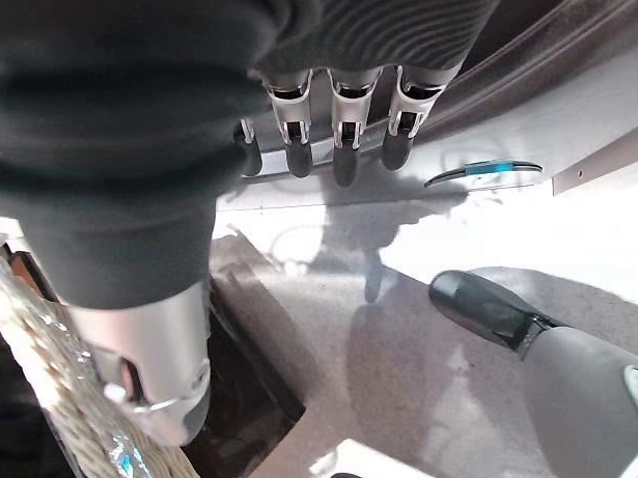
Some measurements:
- camera distance difference the spot at pixel [249, 249] vs the spot at pixel [516, 307]: 169 mm
- camera distance difference the spot at pixel [329, 438] vs the spot at pixel [183, 47]: 506 mm
- camera distance difference the spot at pixel [396, 448] vs the spot at pixel [461, 56]: 432 mm
